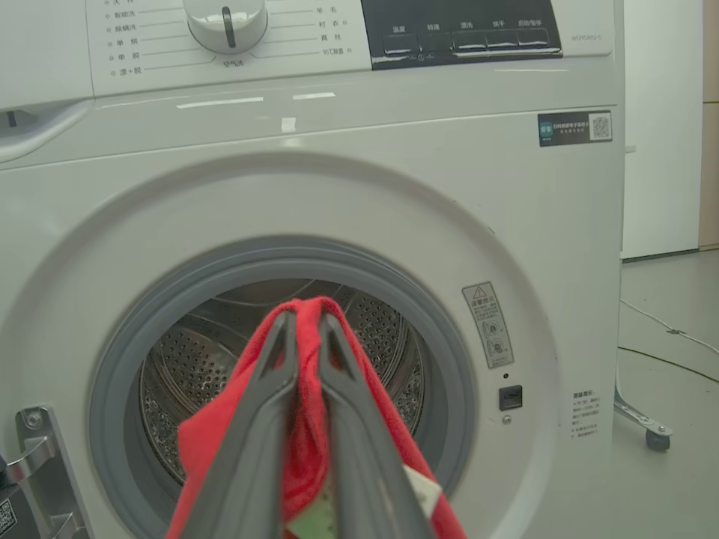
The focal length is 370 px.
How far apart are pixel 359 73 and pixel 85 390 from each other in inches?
12.85

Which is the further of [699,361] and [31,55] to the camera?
[699,361]

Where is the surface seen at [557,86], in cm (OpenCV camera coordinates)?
(14.3, -13.2, 28.4)

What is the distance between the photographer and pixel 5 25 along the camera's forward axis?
0.210 m

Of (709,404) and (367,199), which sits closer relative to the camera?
(367,199)

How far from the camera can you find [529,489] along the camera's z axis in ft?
1.142

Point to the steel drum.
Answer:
(185, 374)

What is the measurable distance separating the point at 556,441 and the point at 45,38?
1.673ft

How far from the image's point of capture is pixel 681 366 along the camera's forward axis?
1.312m

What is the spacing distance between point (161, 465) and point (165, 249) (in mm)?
195

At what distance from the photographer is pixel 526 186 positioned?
29.8 cm

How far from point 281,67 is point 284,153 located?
5.5 centimetres

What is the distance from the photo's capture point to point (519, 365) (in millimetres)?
344

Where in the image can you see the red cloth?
(302,315)

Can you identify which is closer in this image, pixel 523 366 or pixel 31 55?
pixel 31 55

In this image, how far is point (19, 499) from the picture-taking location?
0.699ft

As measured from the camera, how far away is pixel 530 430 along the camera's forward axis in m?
0.350

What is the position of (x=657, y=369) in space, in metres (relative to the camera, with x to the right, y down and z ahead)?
(1.003, 0.339, 1.305)

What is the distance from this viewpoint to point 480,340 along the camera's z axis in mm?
335
